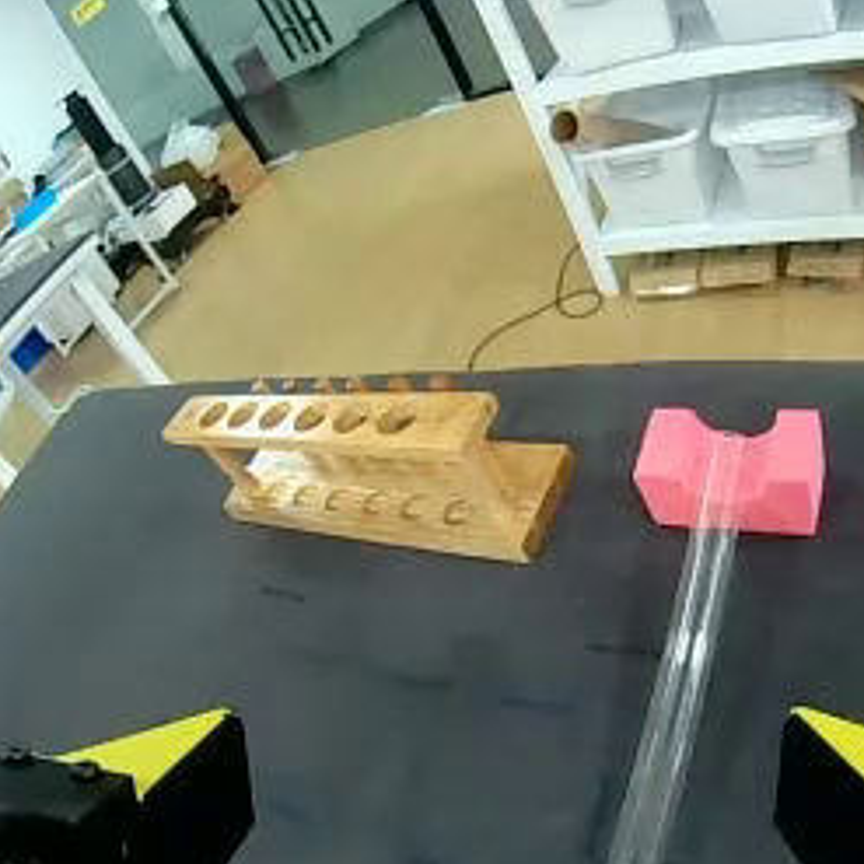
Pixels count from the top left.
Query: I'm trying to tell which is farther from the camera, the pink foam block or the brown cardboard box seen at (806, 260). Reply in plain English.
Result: The brown cardboard box is further.
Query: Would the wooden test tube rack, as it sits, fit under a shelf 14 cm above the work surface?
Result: yes
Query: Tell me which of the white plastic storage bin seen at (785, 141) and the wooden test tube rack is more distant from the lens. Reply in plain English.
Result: the white plastic storage bin
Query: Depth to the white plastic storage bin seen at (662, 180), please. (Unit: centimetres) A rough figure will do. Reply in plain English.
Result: 153 cm from the camera.
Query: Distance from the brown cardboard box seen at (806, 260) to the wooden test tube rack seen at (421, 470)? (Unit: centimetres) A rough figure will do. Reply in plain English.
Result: I'd say 139 cm.
